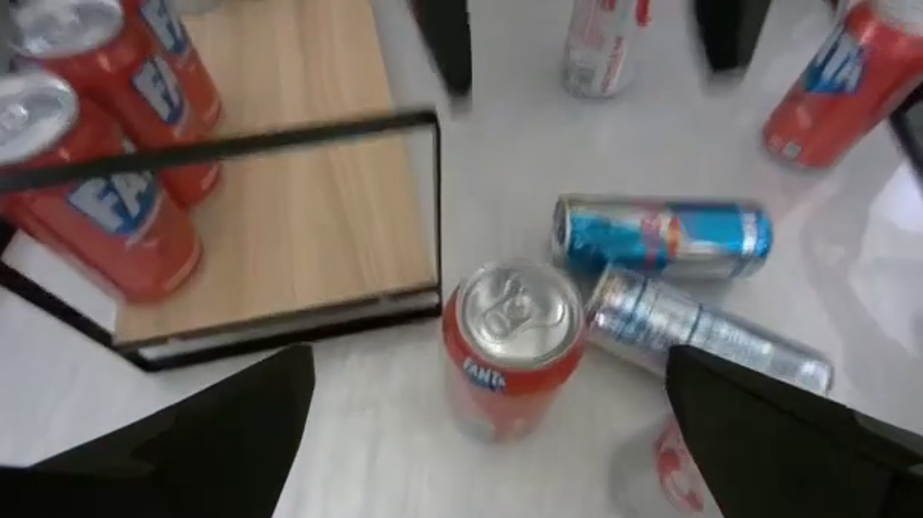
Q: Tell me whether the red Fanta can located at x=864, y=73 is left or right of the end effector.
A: Easy: right.
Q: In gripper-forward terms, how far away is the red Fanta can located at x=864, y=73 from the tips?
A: It's 263 millimetres.
